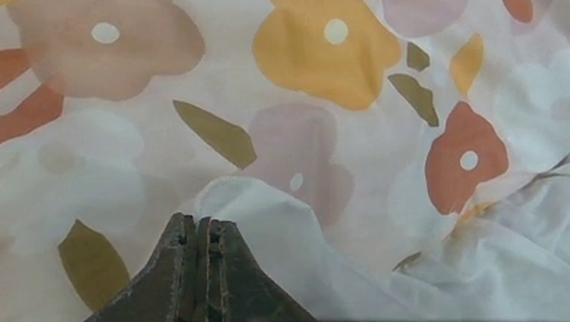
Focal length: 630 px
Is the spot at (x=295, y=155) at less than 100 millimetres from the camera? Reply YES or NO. NO.
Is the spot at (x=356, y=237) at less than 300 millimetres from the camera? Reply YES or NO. YES.
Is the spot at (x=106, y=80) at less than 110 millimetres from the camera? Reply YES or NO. NO.
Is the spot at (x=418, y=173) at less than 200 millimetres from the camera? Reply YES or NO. NO.
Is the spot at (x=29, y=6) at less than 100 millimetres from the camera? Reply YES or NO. NO.
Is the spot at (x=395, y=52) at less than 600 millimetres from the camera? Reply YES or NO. YES.
